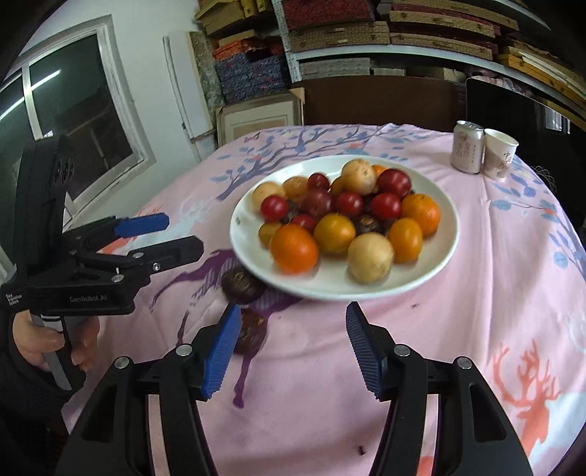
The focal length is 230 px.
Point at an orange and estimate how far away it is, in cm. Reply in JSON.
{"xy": [293, 248], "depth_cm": 18.9}
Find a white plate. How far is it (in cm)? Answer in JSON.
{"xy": [330, 283], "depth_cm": 20.0}
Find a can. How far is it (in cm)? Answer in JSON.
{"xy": [467, 147], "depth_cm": 28.0}
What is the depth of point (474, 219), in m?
0.226
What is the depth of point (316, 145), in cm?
48.7
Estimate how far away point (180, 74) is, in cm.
98.7
